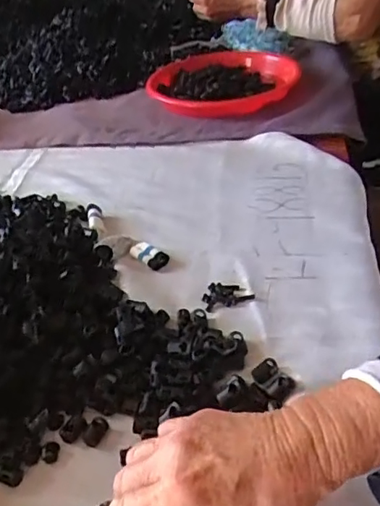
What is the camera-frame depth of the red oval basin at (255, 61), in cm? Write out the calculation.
Edges: (145, 90), (300, 76)
Real size across the view: about 21.8 cm
Size in pixels = sqrt((300 - 145)^2 + (90 - 76)^2) = 156 px
Focal length: about 530 px
Depth = focal length * real size / size in pixels = 530 * 21.8 / 156 = 74.1 cm
